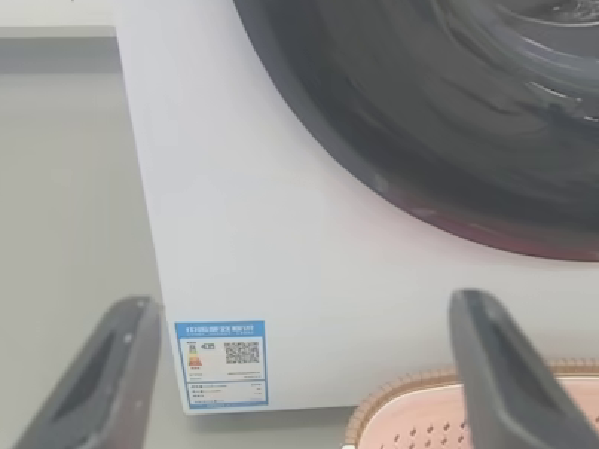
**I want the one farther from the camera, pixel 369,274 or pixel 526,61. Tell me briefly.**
Pixel 369,274 is the farther one.

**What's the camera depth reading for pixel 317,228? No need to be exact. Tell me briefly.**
Pixel 317,228 sits about 50 centimeters away.

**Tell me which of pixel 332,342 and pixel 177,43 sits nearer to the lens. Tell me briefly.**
Pixel 177,43 is the nearer one.

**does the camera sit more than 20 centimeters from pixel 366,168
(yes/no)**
yes

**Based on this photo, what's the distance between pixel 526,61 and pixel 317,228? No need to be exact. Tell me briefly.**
Close to 17 centimeters.

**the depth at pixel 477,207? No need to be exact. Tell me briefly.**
Close to 45 centimeters.

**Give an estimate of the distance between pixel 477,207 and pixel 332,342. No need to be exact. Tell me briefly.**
Straight line: 19 centimeters.

